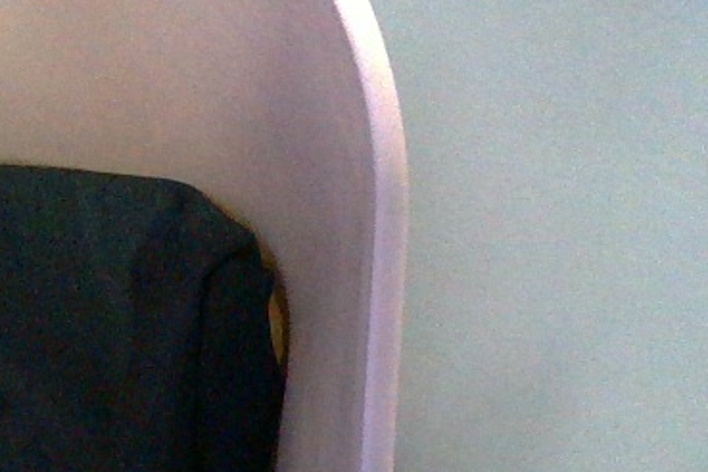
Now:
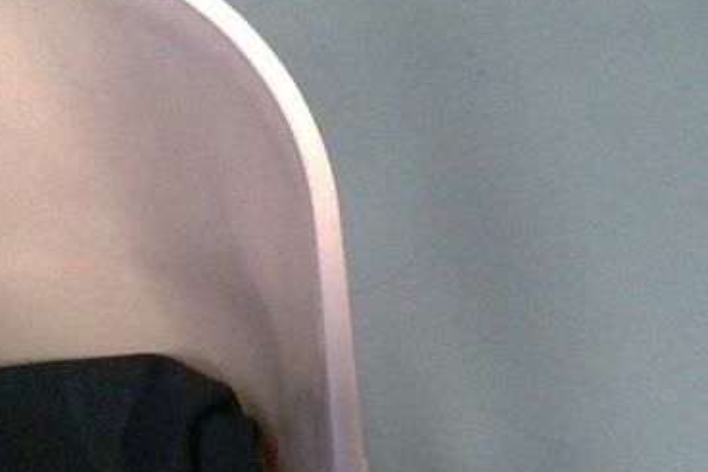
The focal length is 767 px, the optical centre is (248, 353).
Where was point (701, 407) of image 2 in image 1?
[603, 71]
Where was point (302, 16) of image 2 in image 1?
out of view
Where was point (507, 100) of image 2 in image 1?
out of view
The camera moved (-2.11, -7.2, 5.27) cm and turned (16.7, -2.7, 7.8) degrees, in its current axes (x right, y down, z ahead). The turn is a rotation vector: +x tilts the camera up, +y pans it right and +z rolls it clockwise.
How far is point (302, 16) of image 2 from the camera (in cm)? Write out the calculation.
Same point in image 1: out of view, so can't triangulate
Depth by eye ~ 43.2 cm
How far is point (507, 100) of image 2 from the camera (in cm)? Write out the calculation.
Same point in image 1: out of view, so can't triangulate
Depth by eye ~ 39.2 cm
